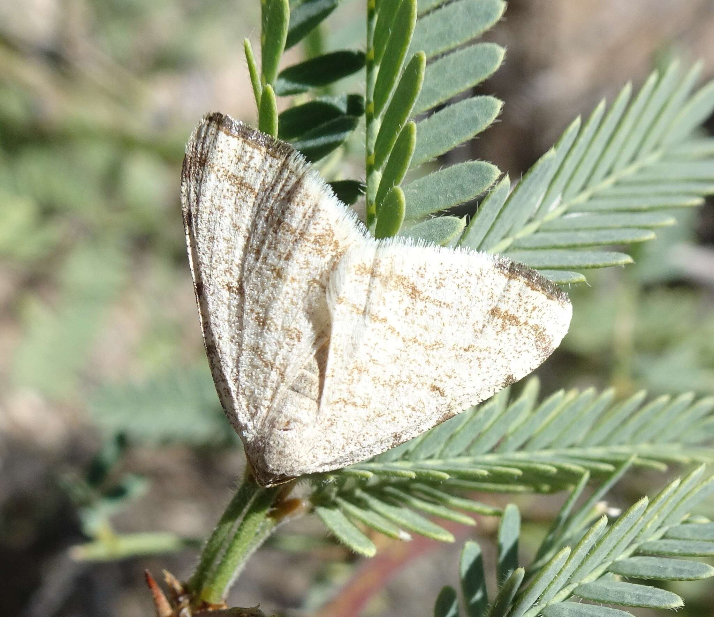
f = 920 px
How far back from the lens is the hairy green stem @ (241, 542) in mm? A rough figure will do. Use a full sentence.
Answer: The hairy green stem @ (241, 542) has a depth from the camera of 45 millimetres.
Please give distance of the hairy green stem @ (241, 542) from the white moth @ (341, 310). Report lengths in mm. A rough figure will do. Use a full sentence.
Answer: The real-world distance between the hairy green stem @ (241, 542) and the white moth @ (341, 310) is approximately 12 millimetres.
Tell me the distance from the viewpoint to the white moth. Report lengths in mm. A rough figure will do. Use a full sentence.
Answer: From the lens, the white moth is about 46 millimetres away.
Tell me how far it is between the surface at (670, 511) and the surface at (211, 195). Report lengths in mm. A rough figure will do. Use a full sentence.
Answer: distance from the surface at (670, 511) to the surface at (211, 195) is roughly 27 millimetres
